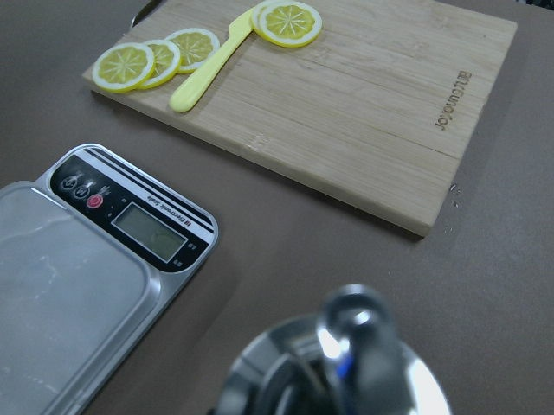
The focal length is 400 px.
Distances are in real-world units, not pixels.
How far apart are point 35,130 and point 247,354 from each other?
27.5 centimetres

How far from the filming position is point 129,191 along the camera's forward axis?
292mm

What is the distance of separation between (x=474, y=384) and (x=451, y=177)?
0.446ft

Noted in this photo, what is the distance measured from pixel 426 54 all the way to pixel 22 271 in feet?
1.15

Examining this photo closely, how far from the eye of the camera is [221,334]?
0.847 feet

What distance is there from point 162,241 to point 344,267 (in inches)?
4.93

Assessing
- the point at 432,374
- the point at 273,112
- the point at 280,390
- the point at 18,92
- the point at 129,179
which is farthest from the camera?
the point at 18,92

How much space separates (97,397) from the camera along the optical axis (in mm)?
243

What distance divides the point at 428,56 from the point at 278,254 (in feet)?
0.72

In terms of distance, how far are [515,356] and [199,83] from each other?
30.3 cm

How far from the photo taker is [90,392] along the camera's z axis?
225 mm

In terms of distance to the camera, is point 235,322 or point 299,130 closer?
point 235,322

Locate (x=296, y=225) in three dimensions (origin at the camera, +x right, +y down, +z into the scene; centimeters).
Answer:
(1.4, 1.4, 29.4)

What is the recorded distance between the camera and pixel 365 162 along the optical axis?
29.8 cm

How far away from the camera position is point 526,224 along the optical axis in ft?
0.93

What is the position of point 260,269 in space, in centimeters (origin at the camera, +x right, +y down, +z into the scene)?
(-1.2, 4.4, 27.8)

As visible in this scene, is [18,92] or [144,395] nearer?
[144,395]

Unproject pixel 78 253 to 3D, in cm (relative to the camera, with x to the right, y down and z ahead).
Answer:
(-12.6, 3.0, 25.2)

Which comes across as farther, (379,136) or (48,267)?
(379,136)

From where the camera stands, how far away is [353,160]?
0.985 ft

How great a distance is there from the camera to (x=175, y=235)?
27.2cm

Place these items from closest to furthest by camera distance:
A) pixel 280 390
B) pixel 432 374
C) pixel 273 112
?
pixel 280 390, pixel 432 374, pixel 273 112

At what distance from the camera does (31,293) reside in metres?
0.24
